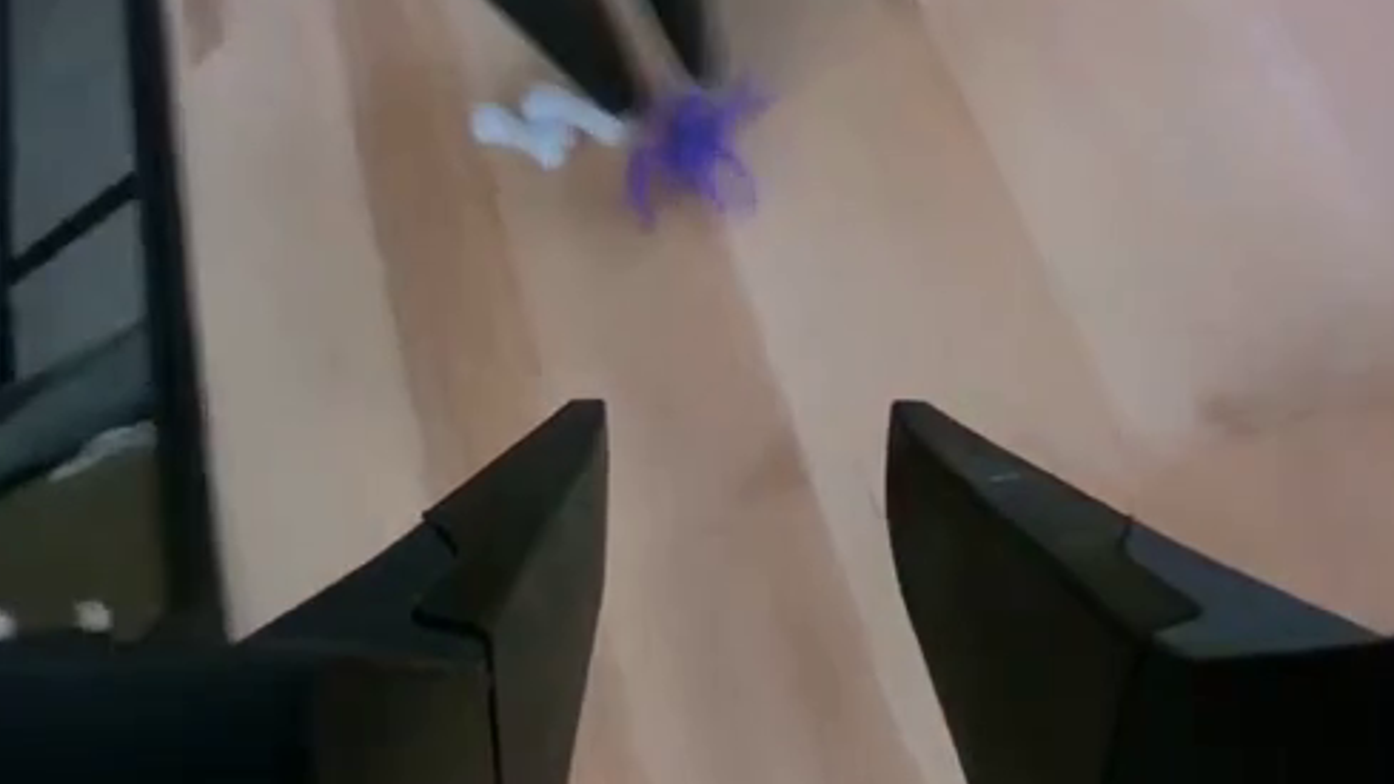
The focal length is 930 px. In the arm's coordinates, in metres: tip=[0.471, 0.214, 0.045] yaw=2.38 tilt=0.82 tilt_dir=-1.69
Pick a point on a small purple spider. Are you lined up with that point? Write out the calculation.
Small purple spider: at (688, 158)
Going straight down, the gripper lands at: (891, 483)
Offset right in the image ≈ -0.035 m
Offset up in the image ≈ 0.061 m
Image right, in the arm's axes = (cos(yaw), sin(yaw)) = (cos(2.38), sin(2.38)) = (-0.724, 0.690)
Image up, in the arm's axes = (-sin(yaw), cos(yaw)) = (-0.690, -0.724)
Move = offset right · image right + offset up · image up = -0.035 · (-0.724, 0.690) + 0.061 · (-0.690, -0.724) = (-0.017, -0.068) m
New position = tip + move = (0.471, 0.214) + (-0.017, -0.068) = (0.454, 0.146) m
Length of the move = √((-0.017)² + (-0.068)²) = 0.070 m
Lined up (within 0.02 m)? 0.070 ≥ 0.02, so no
